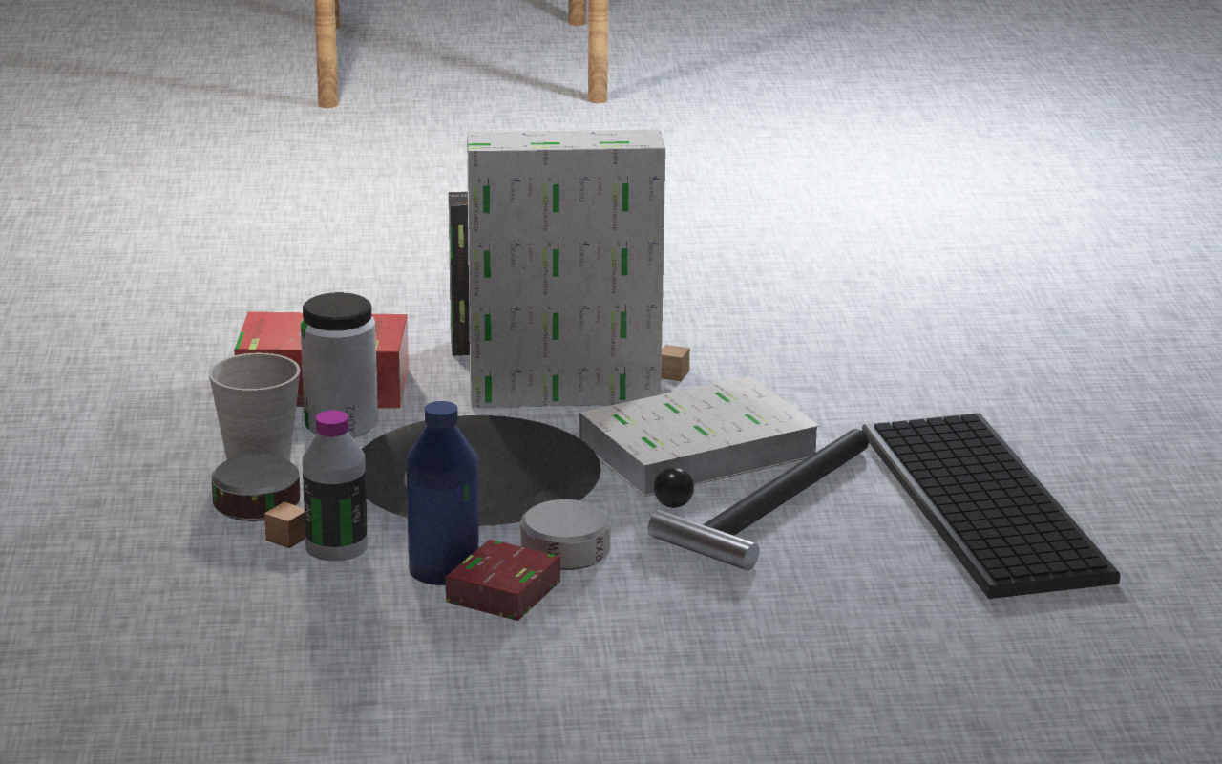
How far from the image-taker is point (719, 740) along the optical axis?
2.18 m

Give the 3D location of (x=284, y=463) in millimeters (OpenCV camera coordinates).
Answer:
(-320, 80, 2564)

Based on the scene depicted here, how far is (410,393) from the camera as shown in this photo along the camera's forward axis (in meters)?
2.80

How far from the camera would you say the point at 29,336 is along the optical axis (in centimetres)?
292.8

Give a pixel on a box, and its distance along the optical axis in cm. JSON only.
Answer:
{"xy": [503, 580], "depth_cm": 236.9}

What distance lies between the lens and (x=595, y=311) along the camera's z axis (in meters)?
2.73

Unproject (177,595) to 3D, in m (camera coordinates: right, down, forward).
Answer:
(-0.396, 0.195, 2.393)

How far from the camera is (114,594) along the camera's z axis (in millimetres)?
2394

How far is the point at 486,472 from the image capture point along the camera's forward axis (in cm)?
262.1

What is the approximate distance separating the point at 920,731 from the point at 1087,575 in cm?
30.9

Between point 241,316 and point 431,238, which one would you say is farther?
point 431,238

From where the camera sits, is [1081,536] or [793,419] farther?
[793,419]

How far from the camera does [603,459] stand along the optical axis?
8.710 feet

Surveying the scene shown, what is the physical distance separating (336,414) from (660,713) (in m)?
0.44

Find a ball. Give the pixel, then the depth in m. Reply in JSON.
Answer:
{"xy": [673, 487], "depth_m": 2.540}

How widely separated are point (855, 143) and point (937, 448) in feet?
3.23

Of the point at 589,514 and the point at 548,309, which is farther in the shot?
the point at 548,309

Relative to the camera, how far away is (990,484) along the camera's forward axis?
257.9 cm

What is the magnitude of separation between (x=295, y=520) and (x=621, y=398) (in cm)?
44.5
